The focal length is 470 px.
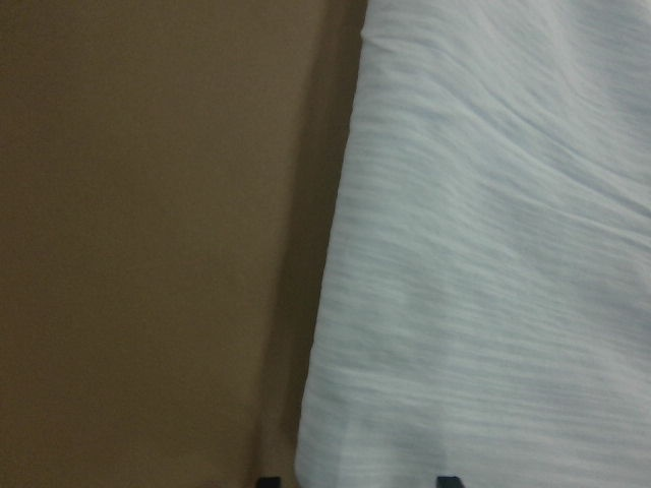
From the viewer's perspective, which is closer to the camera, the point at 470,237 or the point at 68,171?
the point at 68,171

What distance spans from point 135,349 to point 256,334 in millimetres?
38

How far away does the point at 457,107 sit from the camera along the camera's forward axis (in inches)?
6.42

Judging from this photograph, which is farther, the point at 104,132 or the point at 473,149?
the point at 473,149

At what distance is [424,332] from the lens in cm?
15.9

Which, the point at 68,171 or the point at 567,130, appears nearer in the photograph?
the point at 68,171

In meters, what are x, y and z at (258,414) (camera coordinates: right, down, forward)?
(-0.023, 0.056, 0.159)

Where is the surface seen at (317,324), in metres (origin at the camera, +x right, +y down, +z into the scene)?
(-0.003, 0.026, 0.155)

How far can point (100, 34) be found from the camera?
14.5 cm

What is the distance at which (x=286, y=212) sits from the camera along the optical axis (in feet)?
0.54

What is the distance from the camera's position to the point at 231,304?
15.7cm

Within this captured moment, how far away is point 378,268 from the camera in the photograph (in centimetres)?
15.3

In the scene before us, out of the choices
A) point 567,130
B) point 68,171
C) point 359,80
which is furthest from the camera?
point 567,130

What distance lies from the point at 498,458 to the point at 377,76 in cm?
13.5

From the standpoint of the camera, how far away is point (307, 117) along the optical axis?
16.8cm

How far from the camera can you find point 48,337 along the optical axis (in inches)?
5.43

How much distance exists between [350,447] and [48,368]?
94 mm

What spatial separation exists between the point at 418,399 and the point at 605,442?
0.08 m

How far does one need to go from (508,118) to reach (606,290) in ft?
0.27

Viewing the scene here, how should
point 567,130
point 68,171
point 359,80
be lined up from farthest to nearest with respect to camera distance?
point 567,130 → point 359,80 → point 68,171

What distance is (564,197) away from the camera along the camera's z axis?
0.634 ft

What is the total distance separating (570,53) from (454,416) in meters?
0.16

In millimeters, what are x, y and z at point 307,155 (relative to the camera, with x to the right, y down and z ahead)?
(-7, -33, 168)
